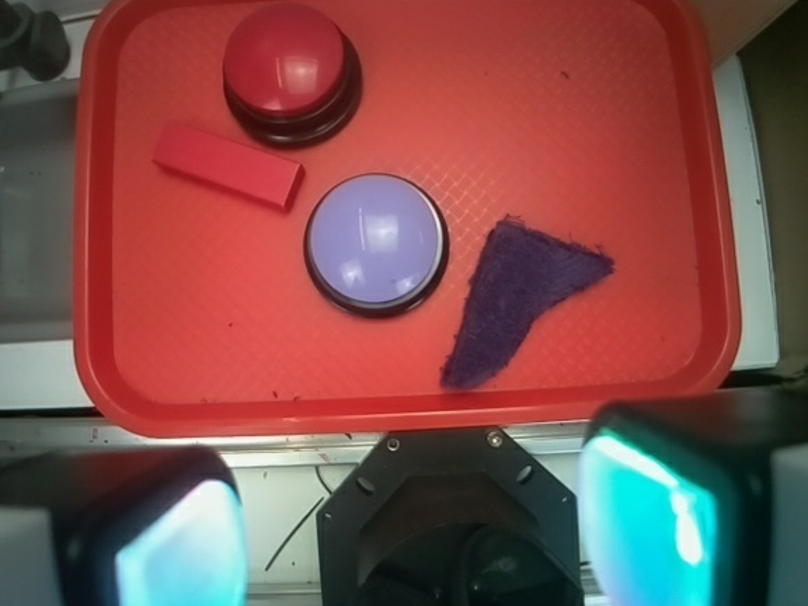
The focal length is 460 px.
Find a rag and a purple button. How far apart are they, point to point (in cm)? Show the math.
Rag: pixel (519, 298), depth ≈ 27.6 cm
Purple button: pixel (373, 241), depth ≈ 25.4 cm
Difference in the image plane ≈ 9.0 cm
Depth difference = 27.6 - 25.4 = 2.2 cm
Distance = √(difference in the image plane² + depth difference²) = √(9.0² + 2.2²) = 9.3 cm
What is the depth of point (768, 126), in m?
0.29
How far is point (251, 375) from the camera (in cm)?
27.7
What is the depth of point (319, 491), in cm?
27.8
